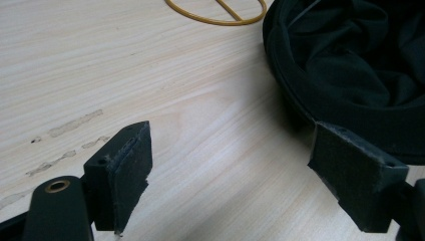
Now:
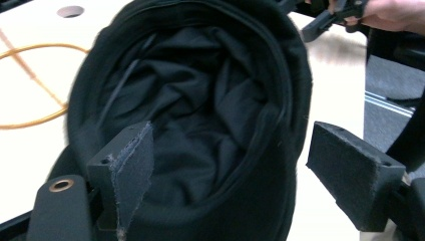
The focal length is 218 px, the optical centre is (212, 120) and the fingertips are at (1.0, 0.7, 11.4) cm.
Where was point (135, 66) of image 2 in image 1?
out of view
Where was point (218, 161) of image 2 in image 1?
[394, 91]
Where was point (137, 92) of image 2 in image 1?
[321, 19]
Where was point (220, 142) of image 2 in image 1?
[396, 77]
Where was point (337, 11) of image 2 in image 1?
out of view
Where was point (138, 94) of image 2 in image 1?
[322, 21]
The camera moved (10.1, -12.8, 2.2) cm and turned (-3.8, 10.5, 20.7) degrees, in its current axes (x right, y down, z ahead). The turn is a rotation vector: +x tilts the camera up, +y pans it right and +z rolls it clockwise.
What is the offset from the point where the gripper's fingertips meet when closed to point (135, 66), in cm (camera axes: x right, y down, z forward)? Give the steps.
Same point in image 1: out of view, so can't triangulate
Depth by eye: about 22.1 cm
Right of the camera = (x - centre x) * depth / focal length = (135 - 212) * 22.1 / 218 = -7.8 cm
Down from the camera = (y - centre y) * depth / focal length = (66 - 120) * 22.1 / 218 = -5.5 cm
From the fingertips = (right, down, depth) - fingertips = (-7.8, -5.5, 22.1) - (1.0, 0.7, 11.4) = (-8.8, -6.2, 10.7) cm
Between the fingers? no
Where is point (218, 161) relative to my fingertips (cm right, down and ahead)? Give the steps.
Same point in image 1: (394, 91)
Lens distortion: small
Without the rotation = (394, 91) rotated by (3.8, -10.5, -20.7) degrees = (317, 31)
Disparity in y = 31 - 161 = -130 px
Pixels from centre = 31 - 120 = -89 px
Depth = (focal length * move down - pixels from centre * move ahead) / disparity = (218 * (-12.8) - (-89) * 2.2) / (-130) = (-2790.4 - (-195.8)) / (-130) = -2594.6 / (-130) = 20.0 cm
Right of the camera = (x - centre x) * depth / focal length = (218 - 212) * 20.0 / 218 = 0.6 cm
Down from the camera = (y - centre y) * depth / focal length = (161 - 120) * 20.0 / 218 = 3.8 cm
From the fingertips = (right, down, depth) - fingertips = (0.6, 3.8, 20.0) - (1.0, 0.7, 11.4) = (-0.4, 3.1, 8.6) cm
Between the fingers? no
